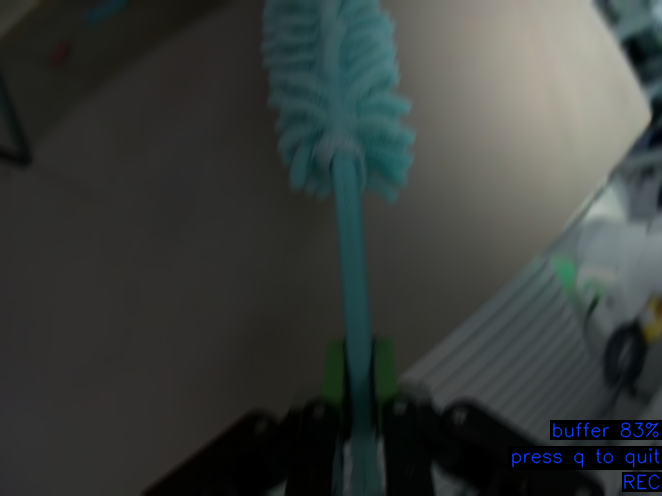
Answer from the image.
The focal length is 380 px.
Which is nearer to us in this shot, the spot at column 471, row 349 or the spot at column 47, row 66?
spot at column 47, row 66
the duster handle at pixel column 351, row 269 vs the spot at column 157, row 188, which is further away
spot at column 157, row 188
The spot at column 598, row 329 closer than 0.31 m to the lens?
no
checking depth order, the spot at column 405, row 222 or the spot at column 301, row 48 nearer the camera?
spot at column 301, row 48
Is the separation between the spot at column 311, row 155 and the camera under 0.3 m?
yes
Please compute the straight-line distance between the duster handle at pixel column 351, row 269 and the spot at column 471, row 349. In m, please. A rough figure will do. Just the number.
0.46
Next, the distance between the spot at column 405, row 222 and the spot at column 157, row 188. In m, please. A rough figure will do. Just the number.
0.23
